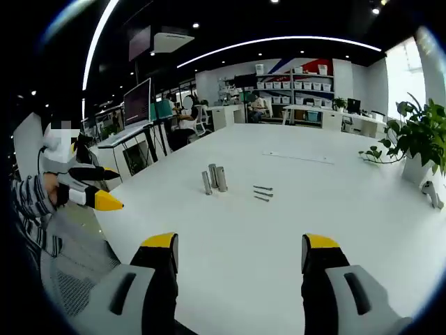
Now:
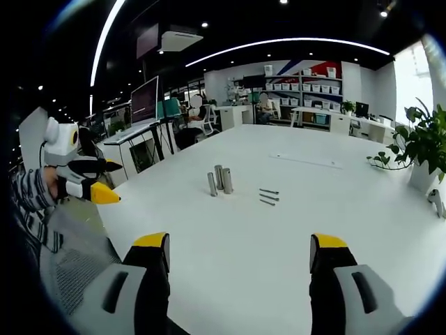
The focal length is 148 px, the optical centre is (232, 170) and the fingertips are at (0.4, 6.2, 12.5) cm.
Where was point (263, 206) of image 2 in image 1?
[257, 204]
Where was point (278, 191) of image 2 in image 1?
[272, 187]
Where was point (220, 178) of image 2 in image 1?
[214, 176]
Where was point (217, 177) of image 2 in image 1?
[212, 176]
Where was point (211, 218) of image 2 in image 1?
[207, 216]
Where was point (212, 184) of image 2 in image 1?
[207, 183]
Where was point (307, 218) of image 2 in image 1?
[300, 214]
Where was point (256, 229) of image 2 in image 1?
[252, 226]
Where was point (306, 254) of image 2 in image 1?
[301, 250]
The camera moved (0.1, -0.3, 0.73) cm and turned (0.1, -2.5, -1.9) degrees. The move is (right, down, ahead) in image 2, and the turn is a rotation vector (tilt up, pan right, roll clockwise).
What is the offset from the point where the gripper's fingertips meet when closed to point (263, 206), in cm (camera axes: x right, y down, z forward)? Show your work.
Same point in image 1: (257, 204)
Lens distortion: small
Without the rotation = (257, 204) rotated by (-0.1, 2.5, 1.9) degrees = (263, 205)
Shift in y = 205 − 206 = -1 px, too small to triangulate
Depth ≈ 31.7 cm
Right of the camera ≈ 6.9 cm
Down from the camera ≈ 8.0 cm
Offset = (right, down, depth) − fingertips = (6.9, 8.0, 31.7) − (0.4, 6.2, 12.5) = (6.5, 1.8, 19.2) cm
Between the fingers? no
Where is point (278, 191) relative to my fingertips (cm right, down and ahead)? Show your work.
Same point in image 1: (272, 187)
Lens distortion: small
Without the rotation = (272, 187) rotated by (-0.1, 2.5, 1.9) degrees = (278, 189)
Shift in y = 189 − 191 = -2 px, too small to triangulate
Depth ≈ 36.0 cm
Right of the camera ≈ 11.7 cm
Down from the camera ≈ 5.3 cm
Offset = (right, down, depth) − fingertips = (11.7, 5.3, 36.0) − (0.4, 6.2, 12.5) = (11.3, -0.9, 23.5) cm
Between the fingers? no
